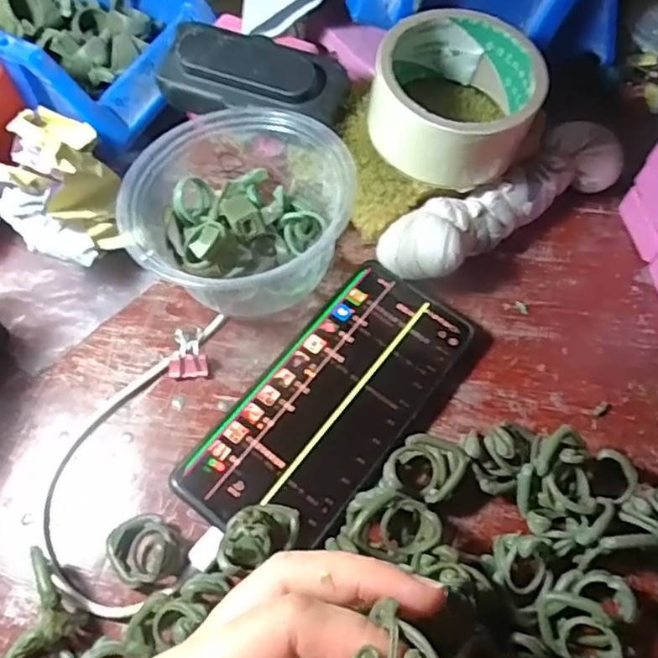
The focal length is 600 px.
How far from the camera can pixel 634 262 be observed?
357 millimetres

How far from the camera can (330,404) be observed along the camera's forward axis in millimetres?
301

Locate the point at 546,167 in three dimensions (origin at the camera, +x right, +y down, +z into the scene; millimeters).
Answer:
(127, -94, 352)

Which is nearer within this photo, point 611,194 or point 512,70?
point 512,70

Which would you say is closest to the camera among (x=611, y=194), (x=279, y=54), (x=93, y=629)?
(x=93, y=629)

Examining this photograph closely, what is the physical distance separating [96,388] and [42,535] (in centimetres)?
7.4

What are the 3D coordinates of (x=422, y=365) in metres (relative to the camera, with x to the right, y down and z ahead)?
(0.048, 0.019, 0.311)

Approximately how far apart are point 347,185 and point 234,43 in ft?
0.404

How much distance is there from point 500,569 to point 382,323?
0.432 ft

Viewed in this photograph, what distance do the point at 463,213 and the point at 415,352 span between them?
0.263ft

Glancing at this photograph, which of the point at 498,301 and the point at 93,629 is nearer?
the point at 93,629

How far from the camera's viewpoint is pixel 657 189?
0.338m

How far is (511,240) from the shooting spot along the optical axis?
363mm

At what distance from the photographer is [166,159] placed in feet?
1.038

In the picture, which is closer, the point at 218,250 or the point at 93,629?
the point at 93,629

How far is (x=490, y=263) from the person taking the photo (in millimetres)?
354

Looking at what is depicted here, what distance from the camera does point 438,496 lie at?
0.901 feet

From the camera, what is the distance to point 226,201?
325mm

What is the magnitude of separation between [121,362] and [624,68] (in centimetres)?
37.0

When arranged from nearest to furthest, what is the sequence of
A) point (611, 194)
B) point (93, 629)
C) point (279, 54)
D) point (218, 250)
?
1. point (93, 629)
2. point (218, 250)
3. point (279, 54)
4. point (611, 194)

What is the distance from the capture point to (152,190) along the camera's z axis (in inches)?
12.37

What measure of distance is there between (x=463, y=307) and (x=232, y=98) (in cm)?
17.7

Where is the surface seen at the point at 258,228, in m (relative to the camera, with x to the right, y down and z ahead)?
(-0.038, -0.054, 0.324)
